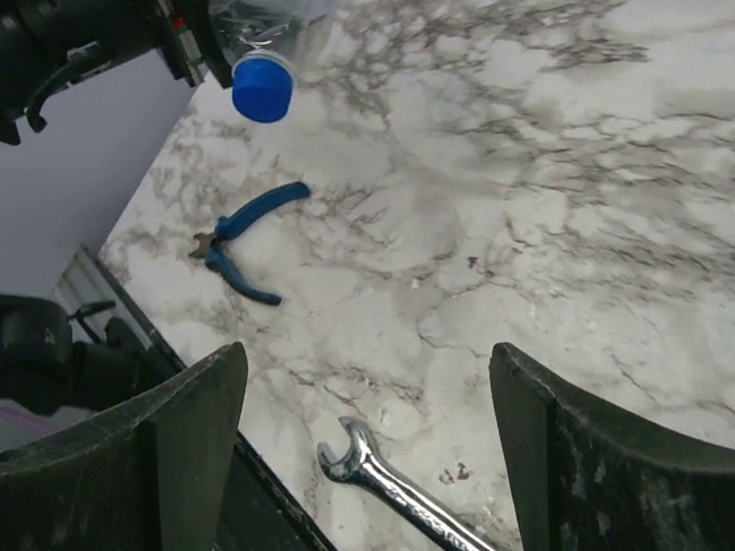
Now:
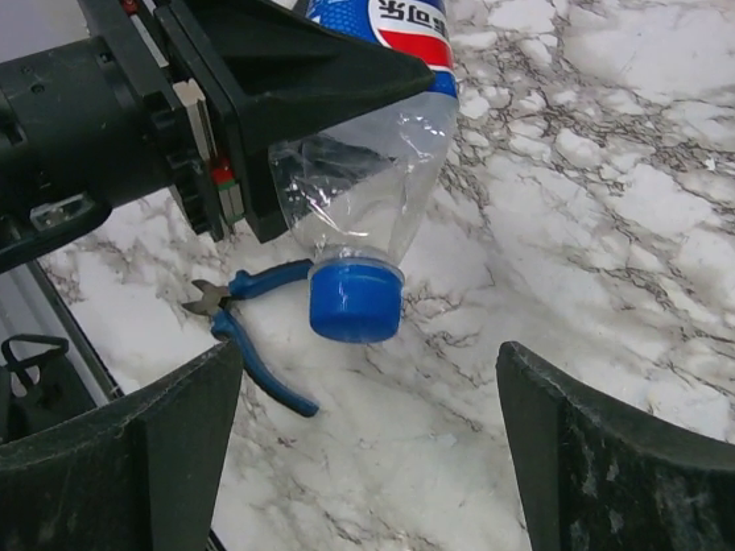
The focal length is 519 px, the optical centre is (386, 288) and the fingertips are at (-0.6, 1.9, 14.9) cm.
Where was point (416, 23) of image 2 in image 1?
out of view
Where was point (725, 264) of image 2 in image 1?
[560, 92]
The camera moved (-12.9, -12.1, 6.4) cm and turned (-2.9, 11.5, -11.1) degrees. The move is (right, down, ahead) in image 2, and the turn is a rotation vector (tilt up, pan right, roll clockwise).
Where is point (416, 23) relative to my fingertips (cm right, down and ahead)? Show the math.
Same point in image 1: out of view, so can't triangulate
Depth by eye ≈ 20.4 cm
Right of the camera = (x − centre x) × depth / focal length = (416 − 386) × 20.4 / 519 = 1.2 cm
Down from the camera = (y − centre y) × depth / focal length = (23 − 288) × 20.4 / 519 = -10.4 cm
From the fingertips = (right, down, depth) − fingertips = (1.2, -10.4, 20.4) − (-0.6, 1.9, 14.9) = (1.8, -12.3, 5.5) cm
If I closed now, would that point be between the fingertips? no
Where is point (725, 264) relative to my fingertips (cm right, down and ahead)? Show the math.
Same point in image 1: (560, 92)
Lens distortion: small
Without the rotation = (560, 92) rotated by (2.9, -11.5, 11.1) degrees = (488, 99)
Parallax in x = 488 − 725 = -237 px
Pixels from centre = 488 − 386 = 102 px
Depth = (focal length × move right − pixels from centre × move ahead) / parallax = (519 × (-12.9) − 102 × 6.4) / (-237) = (-6695.1 − 652.8) / (-237) = -7347.9 / (-237) = 31.0 cm
Right of the camera ≈ 20.5 cm
Down from the camera ≈ -1.5 cm
From the fingertips = (right, down, depth) − fingertips = (20.5, -1.5, 31.0) − (-0.6, 1.9, 14.9) = (21.1, -3.4, 16.1) cm
If I closed now, would that point be between the fingertips? no
